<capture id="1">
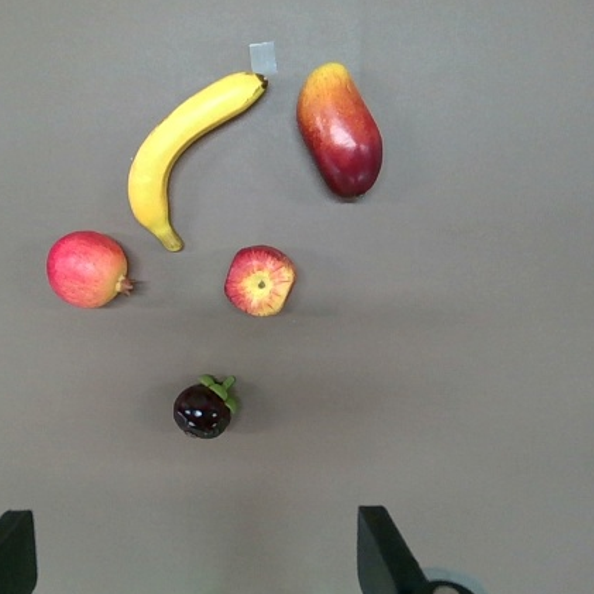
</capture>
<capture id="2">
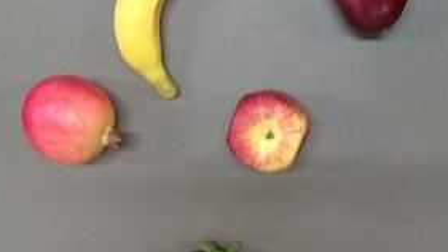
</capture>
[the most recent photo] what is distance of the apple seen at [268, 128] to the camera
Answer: 502 millimetres
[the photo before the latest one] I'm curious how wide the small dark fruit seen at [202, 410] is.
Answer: 65 millimetres
